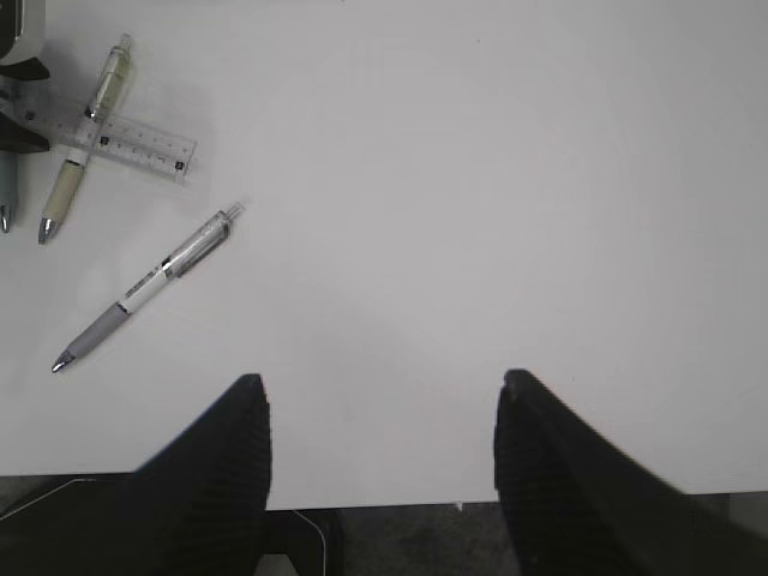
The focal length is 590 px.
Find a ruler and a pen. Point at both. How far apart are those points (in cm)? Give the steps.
Ruler: pixel (124, 141), depth ≈ 39.1 cm
Pen: pixel (214, 231), depth ≈ 37.6 cm
Difference in the image plane ≈ 8.7 cm
Depth difference = 39.1 − 37.6 = 1.5 cm
Straight-line distance = √(difference in the image plane² + depth difference²) = √(8.7² + 1.5²) = 8.8 cm
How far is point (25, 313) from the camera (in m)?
0.37
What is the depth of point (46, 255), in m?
0.38
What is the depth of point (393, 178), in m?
0.40
